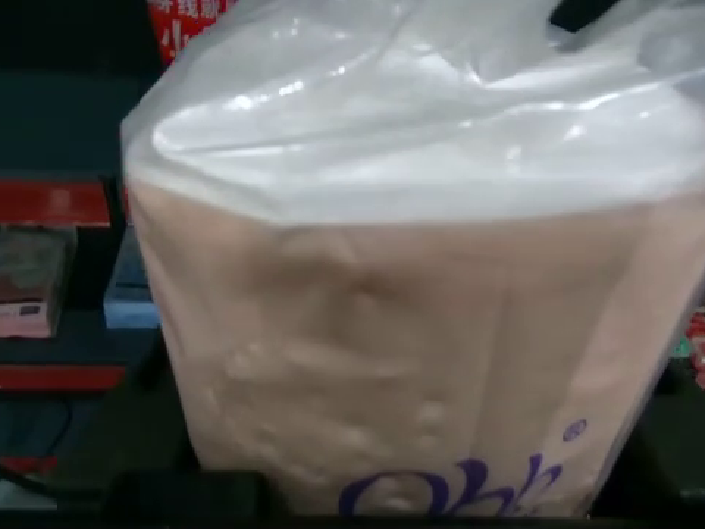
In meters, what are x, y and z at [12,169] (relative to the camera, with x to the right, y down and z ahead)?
(-0.282, -0.078, 0.393)

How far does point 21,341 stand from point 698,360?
3.678ft

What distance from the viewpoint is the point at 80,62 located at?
1.562 ft

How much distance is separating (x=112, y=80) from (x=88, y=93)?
0.027m

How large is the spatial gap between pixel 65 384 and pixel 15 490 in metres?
0.467

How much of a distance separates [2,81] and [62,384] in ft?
1.553

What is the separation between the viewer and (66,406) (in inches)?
40.83

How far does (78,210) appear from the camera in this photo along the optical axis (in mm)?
405

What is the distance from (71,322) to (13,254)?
15.0 centimetres

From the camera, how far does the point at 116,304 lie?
2.430 ft

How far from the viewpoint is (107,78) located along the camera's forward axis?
46.8 cm

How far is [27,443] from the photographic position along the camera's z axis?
1.001 meters

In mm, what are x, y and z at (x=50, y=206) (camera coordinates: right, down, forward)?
(-255, -49, 401)

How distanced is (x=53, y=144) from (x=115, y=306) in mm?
384

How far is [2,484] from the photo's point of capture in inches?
39.49

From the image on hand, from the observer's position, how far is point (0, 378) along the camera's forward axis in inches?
28.62

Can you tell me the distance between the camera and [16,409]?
1028 mm

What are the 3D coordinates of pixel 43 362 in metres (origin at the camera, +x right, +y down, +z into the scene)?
(-0.473, 0.150, 0.727)
